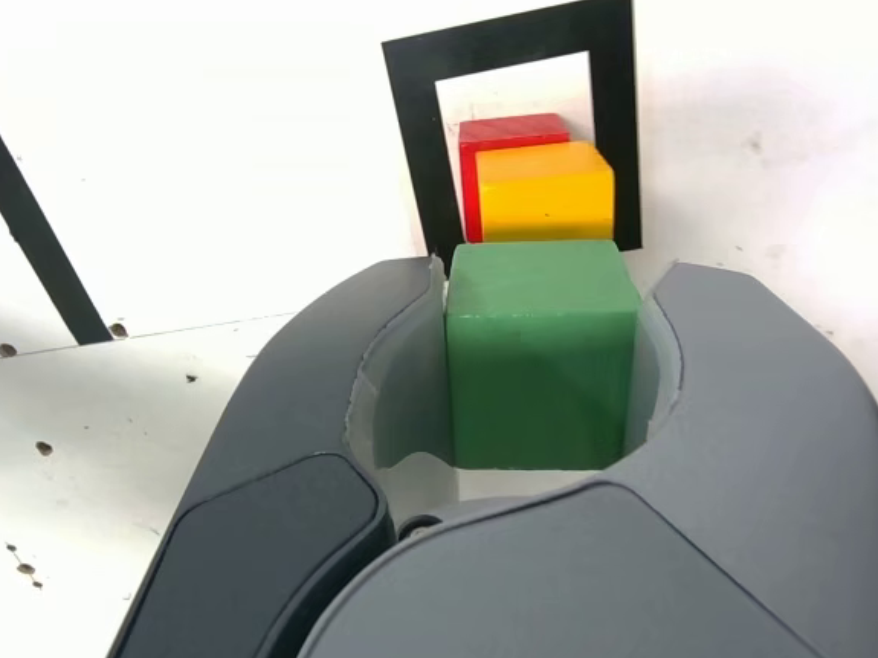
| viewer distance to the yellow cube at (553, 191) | 17.3 cm. |
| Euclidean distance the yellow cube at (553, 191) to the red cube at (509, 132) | 6.1 cm. |
